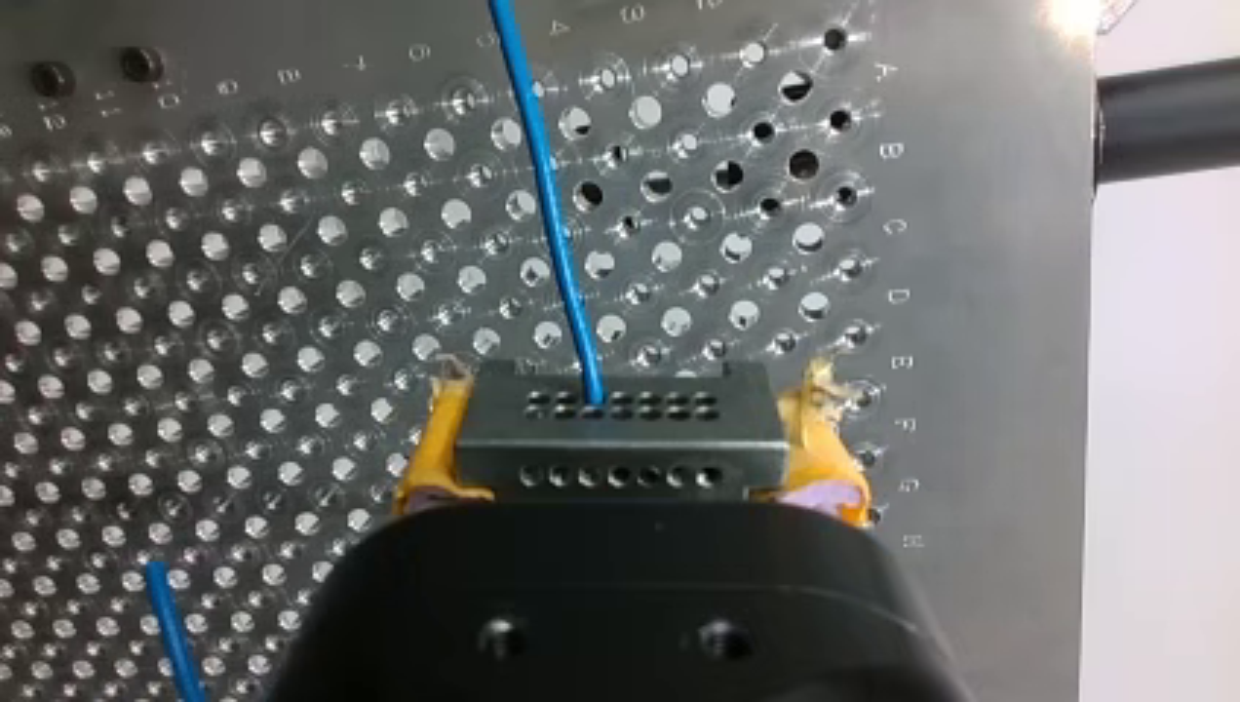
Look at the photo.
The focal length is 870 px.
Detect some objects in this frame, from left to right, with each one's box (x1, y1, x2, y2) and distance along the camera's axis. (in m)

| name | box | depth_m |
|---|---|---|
| perforated metal plate | [0, 0, 1094, 702] | 0.275 |
| black metal tube | [1100, 58, 1240, 181] | 0.242 |

